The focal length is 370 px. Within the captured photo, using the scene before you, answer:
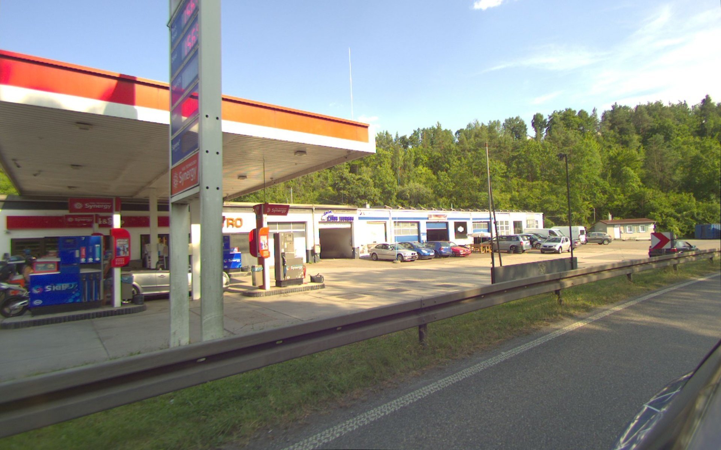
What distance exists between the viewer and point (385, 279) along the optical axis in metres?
17.3

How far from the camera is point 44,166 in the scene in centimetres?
1359

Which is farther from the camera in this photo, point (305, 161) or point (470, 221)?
point (470, 221)

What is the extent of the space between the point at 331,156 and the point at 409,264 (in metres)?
13.1

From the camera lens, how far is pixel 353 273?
2081cm

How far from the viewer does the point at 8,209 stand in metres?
18.2

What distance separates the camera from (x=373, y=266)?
24976mm

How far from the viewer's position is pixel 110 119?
902cm

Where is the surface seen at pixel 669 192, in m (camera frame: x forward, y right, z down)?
(74.40, 62.60, -5.36)

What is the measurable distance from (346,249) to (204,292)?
66.4ft

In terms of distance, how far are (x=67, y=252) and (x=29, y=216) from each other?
1211 cm

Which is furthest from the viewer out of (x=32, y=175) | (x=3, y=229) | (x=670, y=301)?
(x=3, y=229)

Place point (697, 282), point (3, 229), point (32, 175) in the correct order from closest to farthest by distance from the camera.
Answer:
point (697, 282) < point (32, 175) < point (3, 229)

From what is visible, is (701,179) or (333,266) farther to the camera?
(701,179)

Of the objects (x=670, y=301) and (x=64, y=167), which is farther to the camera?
(x=64, y=167)

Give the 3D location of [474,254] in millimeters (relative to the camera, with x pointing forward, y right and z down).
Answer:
(34585, 11016, 3002)

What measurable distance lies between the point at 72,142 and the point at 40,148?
1528 millimetres

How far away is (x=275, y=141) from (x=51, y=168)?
30.2 feet

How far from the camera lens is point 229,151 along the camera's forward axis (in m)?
12.5

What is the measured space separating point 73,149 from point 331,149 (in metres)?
8.00

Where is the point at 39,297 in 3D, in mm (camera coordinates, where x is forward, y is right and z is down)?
(9566, -8097, 1901)

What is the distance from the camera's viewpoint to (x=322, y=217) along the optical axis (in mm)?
29576

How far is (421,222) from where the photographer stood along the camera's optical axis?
122 feet
